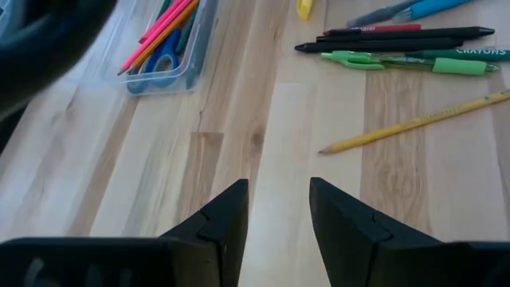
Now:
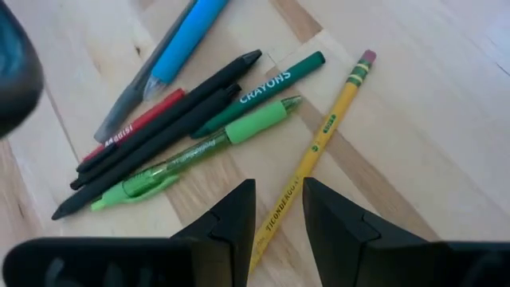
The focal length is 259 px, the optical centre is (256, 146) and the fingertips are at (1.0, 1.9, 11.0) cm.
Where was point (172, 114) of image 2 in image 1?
[404, 35]
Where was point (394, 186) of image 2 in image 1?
out of view
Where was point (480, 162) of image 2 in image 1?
out of view
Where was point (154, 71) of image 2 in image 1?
[412, 6]
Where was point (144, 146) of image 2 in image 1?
[374, 41]
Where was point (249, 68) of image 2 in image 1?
[477, 37]
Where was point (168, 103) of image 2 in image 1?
[406, 28]
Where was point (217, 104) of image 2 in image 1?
[440, 44]
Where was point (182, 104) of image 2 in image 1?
[416, 33]
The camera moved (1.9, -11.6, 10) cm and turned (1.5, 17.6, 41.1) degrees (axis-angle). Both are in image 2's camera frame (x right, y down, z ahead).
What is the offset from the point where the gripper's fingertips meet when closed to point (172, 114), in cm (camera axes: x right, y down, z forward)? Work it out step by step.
Same point in image 1: (404, 35)
Lens distortion: small
With the camera's turn undone = (404, 35) rotated by (-1.5, -17.6, -41.1) degrees = (222, 11)
Shift in y = 11 − 114 = -103 px
Pixels from centre = 11 − 146 = -135 px
Depth = (focal length × move down − pixels from centre × move ahead) ÷ shift = (259 × (-11.6) − (-135) × 10) ÷ (-103) = (-3004.4 − (-1350)) ÷ (-103) = -1654.4 ÷ (-103) = 16.1 cm
Right of the camera = (x − centre x) × depth ÷ focal length = (172 − 256) × 16.1 ÷ 259 = -5.2 cm
Down from the camera = (y − centre y) × depth ÷ focal length = (114 − 146) × 16.1 ÷ 259 = -2.0 cm
Offset = (right, down, depth) − fingertips = (-5.2, -2.0, 16.1) − (1.0, 1.9, 11.0) = (-6.2, -3.9, 5.1) cm
Between the fingers? no
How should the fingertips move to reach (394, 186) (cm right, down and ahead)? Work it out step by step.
Same point in image 1: out of view, so can't triangulate
Estimated depth ≈ 12.7 cm
Right of the camera = (x − centre x) × depth ÷ focal length = (394 − 256) × 12.7 ÷ 259 = 6.8 cm
Down from the camera = (y − centre y) × depth ÷ focal length = (186 − 146) × 12.7 ÷ 259 = 2.0 cm
Offset = (right, down, depth) − fingertips = (6.8, 2.0, 12.7) − (1.0, 1.9, 11.0) = (5.8, 0.1, 1.7) cm
Between the fingers? no
